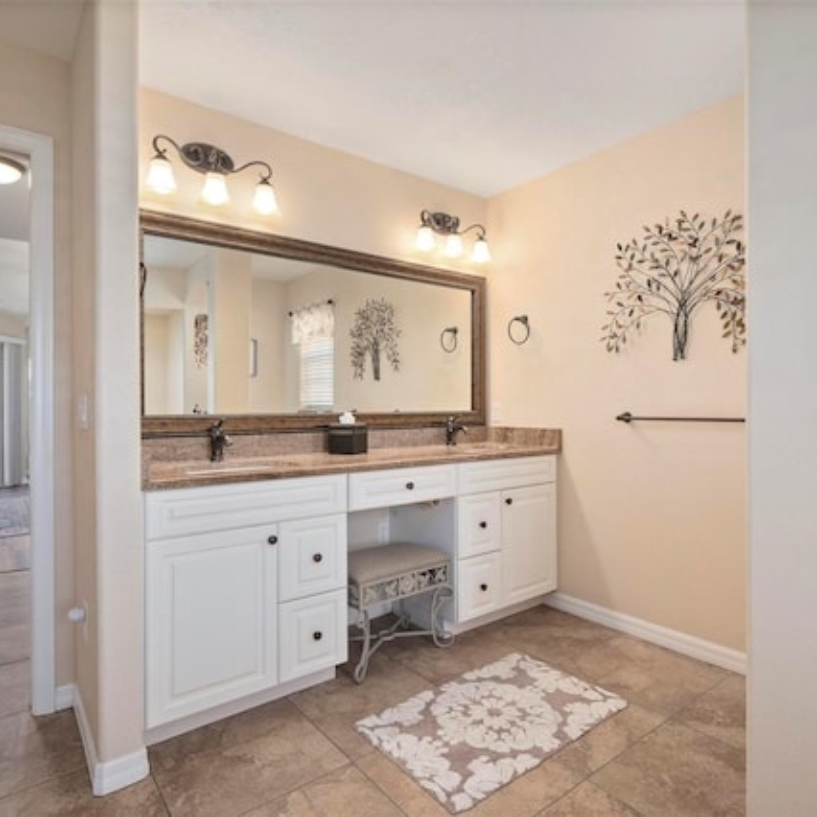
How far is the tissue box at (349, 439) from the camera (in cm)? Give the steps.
Opposite edges: (325, 439), (368, 439)
Actual size: about 21.6 cm
Size in the image = 368 - 325 = 43 px
Focal length: about 540 px
Depth = focal length * actual size / size in the image = 540 * 21.6 / 43 = 271.3 cm
